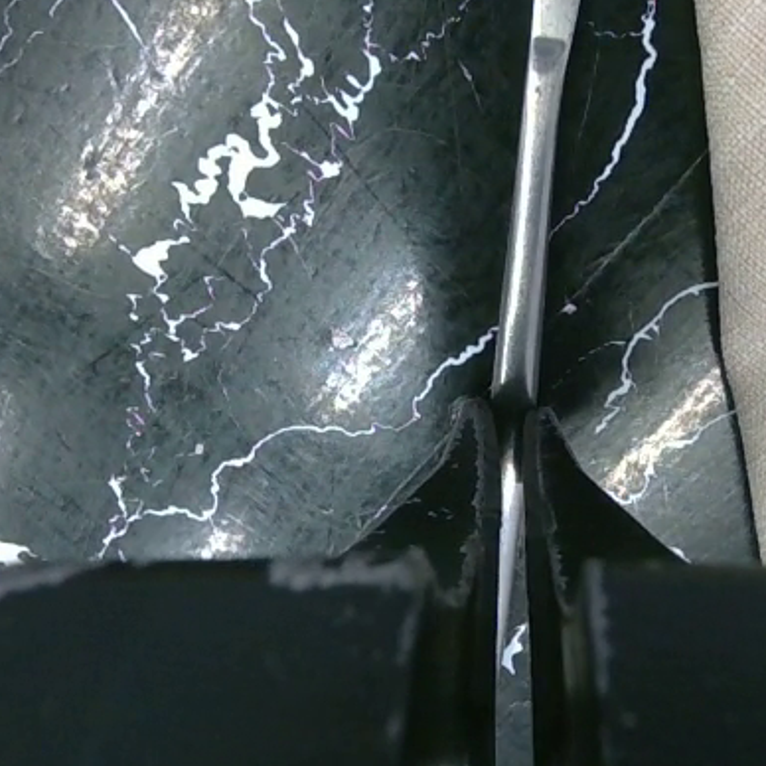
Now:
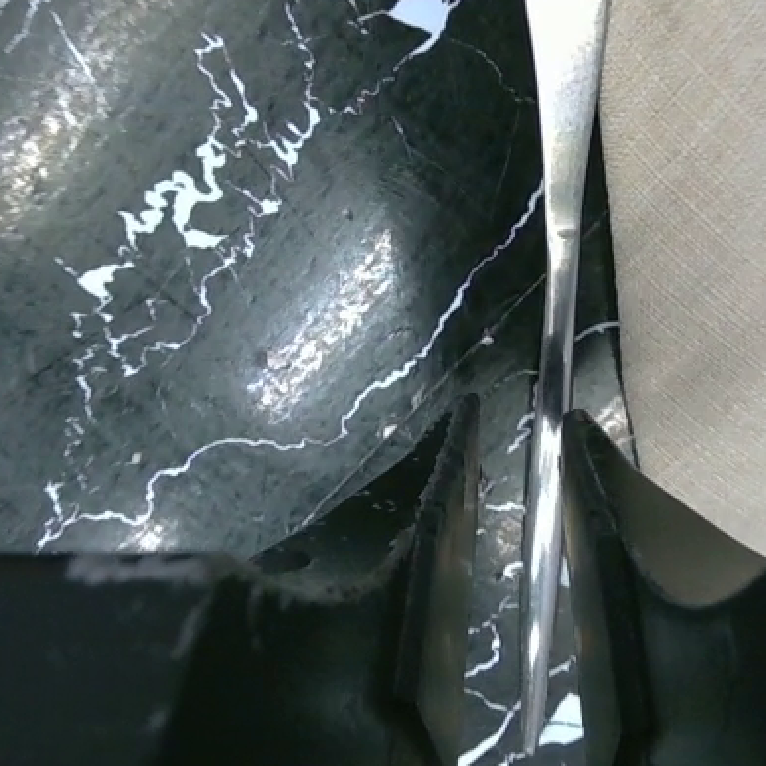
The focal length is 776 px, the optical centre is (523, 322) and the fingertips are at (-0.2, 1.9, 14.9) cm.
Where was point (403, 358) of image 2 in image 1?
[478, 331]
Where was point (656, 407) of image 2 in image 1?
[764, 374]
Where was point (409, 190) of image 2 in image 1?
[480, 143]
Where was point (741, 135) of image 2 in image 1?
out of view
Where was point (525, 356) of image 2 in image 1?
[613, 325]
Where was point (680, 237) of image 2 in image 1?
out of view
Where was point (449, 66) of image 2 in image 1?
[520, 1]
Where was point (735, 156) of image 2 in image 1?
out of view
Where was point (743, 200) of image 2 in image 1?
out of view
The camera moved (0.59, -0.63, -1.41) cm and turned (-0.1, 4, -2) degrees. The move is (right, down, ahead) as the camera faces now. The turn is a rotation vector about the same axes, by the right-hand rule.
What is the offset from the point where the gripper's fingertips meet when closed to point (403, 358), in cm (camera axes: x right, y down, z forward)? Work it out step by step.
In image 1: (478, 331)
Lens distortion: small
With the camera's turn undone = (478, 331) rotated by (0.1, -4, 2) degrees = (423, 327)
Disparity in y = 327 - 358 = -31 px
Pixels from centre = 327 - 322 = 5 px
Depth = (focal length × move down - pixels from centre × move ahead) / disparity = (776 × (-0.63) - 5 × (-1.41)) / (-31) = (-488.88 - (-7.05)) / (-31) = -481.83 / (-31) = 15.5 cm
Right of the camera = (x - centre x) × depth / focal length = (403 - 523) × 15.5 / 776 = -2.4 cm
Down from the camera = (y - centre y) × depth / focal length = (358 - 322) × 15.5 / 776 = 0.7 cm
From the fingertips = (right, down, depth) - fingertips = (-2.4, 0.7, 15.5) - (-0.2, 1.9, 14.9) = (-2.2, -1.2, 0.6) cm
Between the fingers? maybe
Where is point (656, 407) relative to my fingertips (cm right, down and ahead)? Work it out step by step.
In image 1: (764, 374)
Lens distortion: small
With the camera's turn undone = (764, 374) rotated by (0.1, -4, 2) degrees = (704, 379)
Disparity in x = 704 - 656 = 48 px
Pixels from centre = 704 - 523 = 181 px
Depth = (focal length × move right - pixels from centre × move ahead) / disparity = (776 × 0.59 - 181 × (-1.41)) / 48 = (457.84 - (-255.21)) / 48 = 713.05 / 48 = 14.9 cm
Right of the camera = (x - centre x) × depth / focal length = (656 - 523) × 14.9 / 776 = 2.6 cm
Down from the camera = (y - centre y) × depth / focal length = (407 - 322) × 14.9 / 776 = 1.6 cm
From the fingertips = (right, down, depth) - fingertips = (2.6, 1.6, 14.9) - (-0.2, 1.9, 14.9) = (2.8, -0.3, 0.0) cm
Between the fingers? maybe
